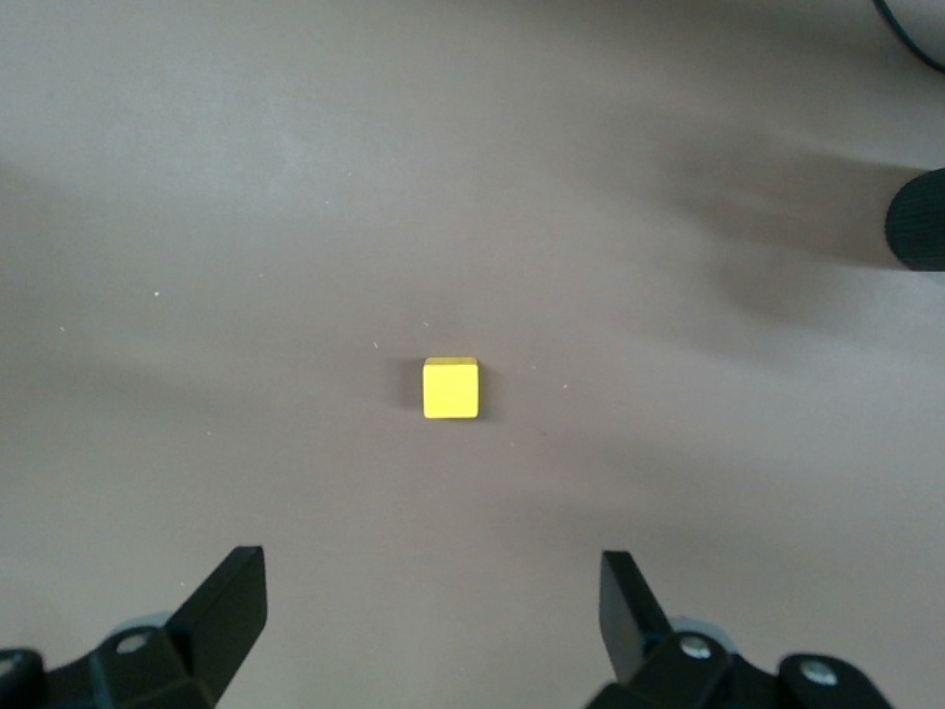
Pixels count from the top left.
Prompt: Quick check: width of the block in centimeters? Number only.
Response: 5.4

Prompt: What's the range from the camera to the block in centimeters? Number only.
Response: 52.0

